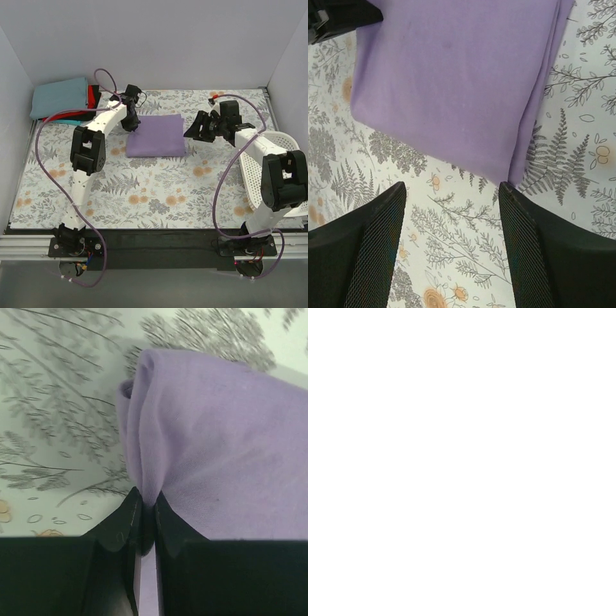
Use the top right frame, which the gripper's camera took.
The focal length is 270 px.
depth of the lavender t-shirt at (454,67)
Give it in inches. 10.5 in.
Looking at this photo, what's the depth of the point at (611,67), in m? 0.189 m.
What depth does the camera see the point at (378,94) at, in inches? 13.3 in.
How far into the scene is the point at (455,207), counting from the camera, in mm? 298 mm.
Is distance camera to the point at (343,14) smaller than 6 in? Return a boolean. False
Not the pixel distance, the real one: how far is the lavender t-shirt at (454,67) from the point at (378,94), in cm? 12.0 cm.
